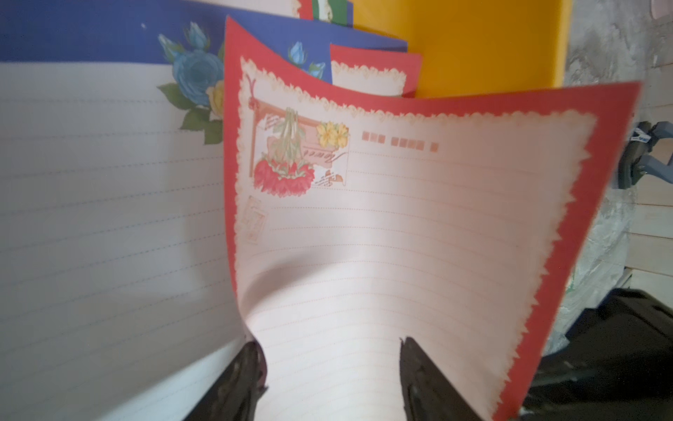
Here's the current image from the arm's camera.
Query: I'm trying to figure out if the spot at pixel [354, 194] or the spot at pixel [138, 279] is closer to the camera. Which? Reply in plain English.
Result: Looking at the spot at pixel [354, 194] and the spot at pixel [138, 279], the camera sits closer to the spot at pixel [138, 279].
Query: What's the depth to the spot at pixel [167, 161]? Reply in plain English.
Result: The spot at pixel [167, 161] has a depth from the camera of 0.085 meters.
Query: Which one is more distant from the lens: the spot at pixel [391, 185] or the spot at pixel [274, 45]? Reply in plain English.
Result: Between the spot at pixel [391, 185] and the spot at pixel [274, 45], the one lying at greater depth is the spot at pixel [391, 185].
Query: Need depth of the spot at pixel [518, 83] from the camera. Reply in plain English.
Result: Looking through the camera, the spot at pixel [518, 83] is about 0.091 meters away.
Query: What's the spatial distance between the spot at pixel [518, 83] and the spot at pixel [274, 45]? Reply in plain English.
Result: The direct distance between the spot at pixel [518, 83] and the spot at pixel [274, 45] works out to 0.096 meters.
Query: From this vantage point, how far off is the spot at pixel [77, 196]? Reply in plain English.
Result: Measured from the camera, the spot at pixel [77, 196] is 0.075 meters away.
